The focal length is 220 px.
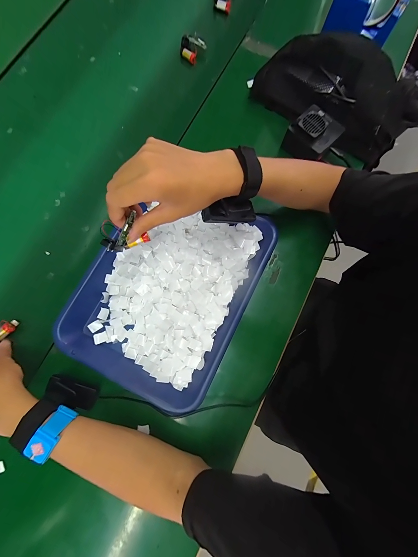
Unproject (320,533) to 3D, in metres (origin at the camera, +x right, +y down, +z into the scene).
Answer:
(0.087, 0.200, 0.176)

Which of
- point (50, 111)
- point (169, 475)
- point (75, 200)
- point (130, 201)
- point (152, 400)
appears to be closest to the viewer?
point (130, 201)

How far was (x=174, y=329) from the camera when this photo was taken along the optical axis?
0.361m

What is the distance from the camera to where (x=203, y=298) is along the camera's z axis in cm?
36.9

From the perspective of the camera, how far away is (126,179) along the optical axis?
20.8 cm

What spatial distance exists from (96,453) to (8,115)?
625mm

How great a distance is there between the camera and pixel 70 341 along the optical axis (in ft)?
1.133

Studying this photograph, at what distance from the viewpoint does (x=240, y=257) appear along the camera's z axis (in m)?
0.385

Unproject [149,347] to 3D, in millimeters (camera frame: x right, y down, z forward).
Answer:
(-95, 111, 361)

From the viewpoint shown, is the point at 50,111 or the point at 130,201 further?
the point at 50,111

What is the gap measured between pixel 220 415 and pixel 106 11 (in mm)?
867

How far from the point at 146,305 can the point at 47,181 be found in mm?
308

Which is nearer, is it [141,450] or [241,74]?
[141,450]

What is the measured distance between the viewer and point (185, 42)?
18.87 inches

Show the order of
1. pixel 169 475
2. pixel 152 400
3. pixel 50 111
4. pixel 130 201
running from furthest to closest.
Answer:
pixel 50 111
pixel 152 400
pixel 169 475
pixel 130 201

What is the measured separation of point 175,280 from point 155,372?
14.9 cm

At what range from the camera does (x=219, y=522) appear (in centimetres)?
21.2

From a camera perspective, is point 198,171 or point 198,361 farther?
point 198,361

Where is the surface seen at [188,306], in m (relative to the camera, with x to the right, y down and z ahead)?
(-0.034, 0.045, 0.369)

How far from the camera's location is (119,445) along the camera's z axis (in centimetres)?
28.9

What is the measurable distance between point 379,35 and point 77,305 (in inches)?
31.04

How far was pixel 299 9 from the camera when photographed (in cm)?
58.0

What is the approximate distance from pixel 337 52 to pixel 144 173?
441mm
